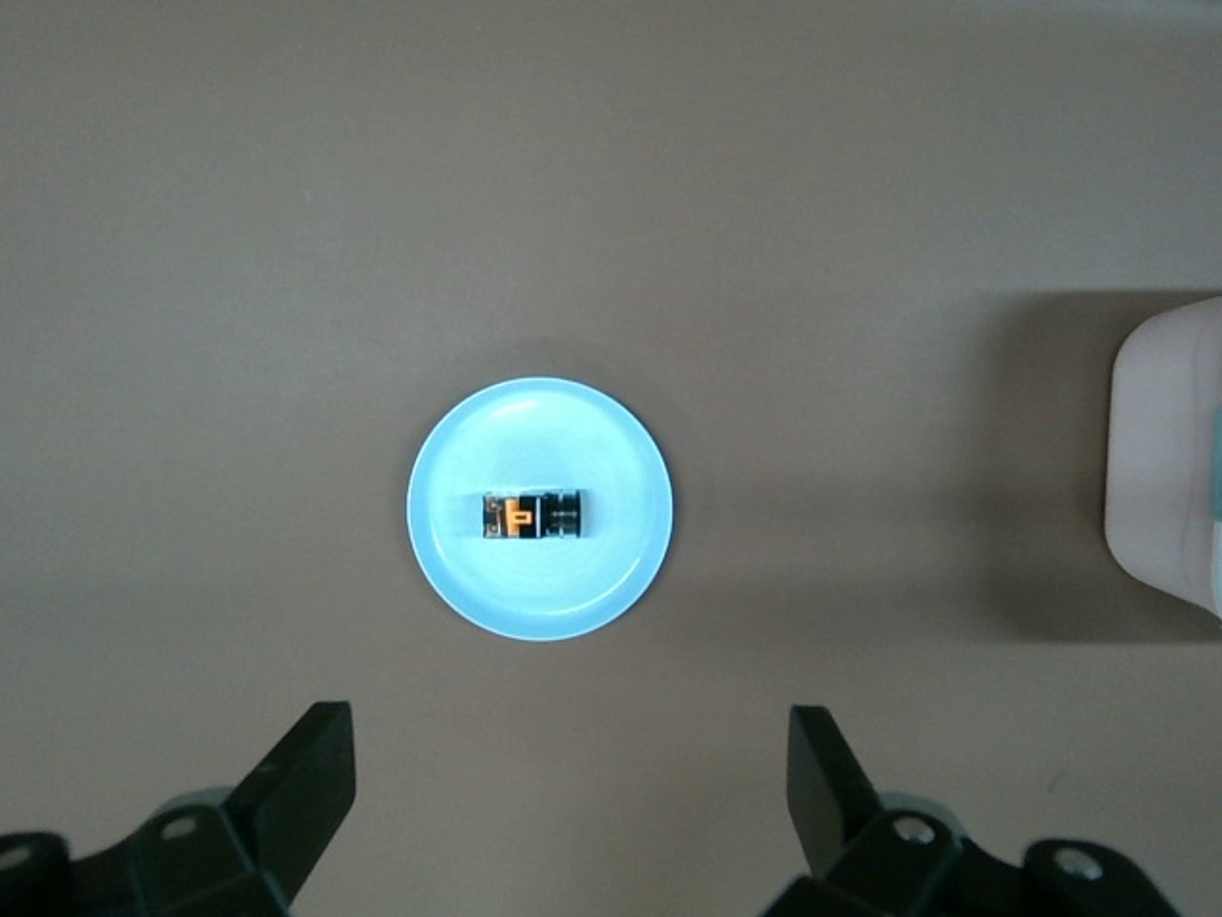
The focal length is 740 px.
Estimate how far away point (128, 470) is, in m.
0.53
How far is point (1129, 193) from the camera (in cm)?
51.8
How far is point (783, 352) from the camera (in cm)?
52.8
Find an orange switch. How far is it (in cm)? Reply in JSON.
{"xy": [531, 512], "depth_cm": 49.9}
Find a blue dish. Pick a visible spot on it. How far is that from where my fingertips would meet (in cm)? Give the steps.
Where the fingertips would meet: pixel (570, 746), depth ≈ 16.4 cm
Blue dish: pixel (461, 575), depth ≈ 53.7 cm
Forward = object depth − fingertip depth = 53.7 − 16.4 = 37.3 cm
Right of the fingertips ≈ -10.3 cm
Down from the fingertips ≈ 1.7 cm
Total distance = √(forward² + right² + down²) = √(37.3² + (-10.3)² + 1.7²) = 38.7 cm
